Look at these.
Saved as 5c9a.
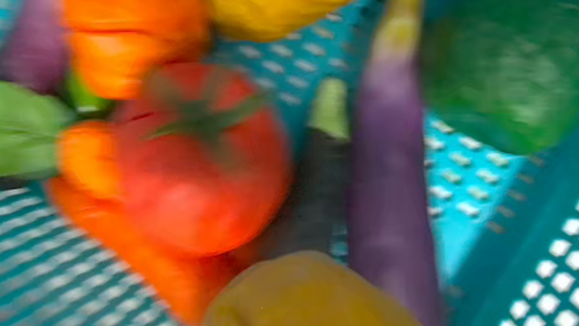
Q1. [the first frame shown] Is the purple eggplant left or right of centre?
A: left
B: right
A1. B

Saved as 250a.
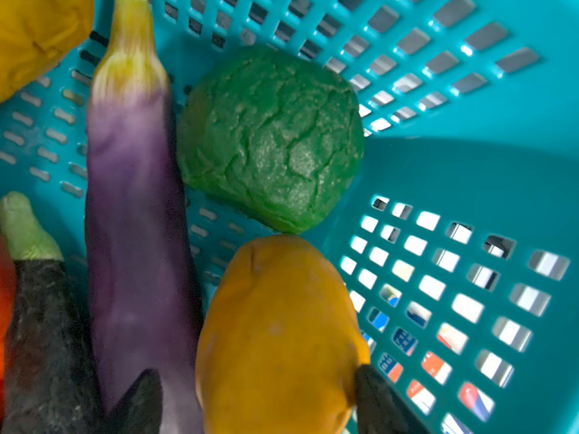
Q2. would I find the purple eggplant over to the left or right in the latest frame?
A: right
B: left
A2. B

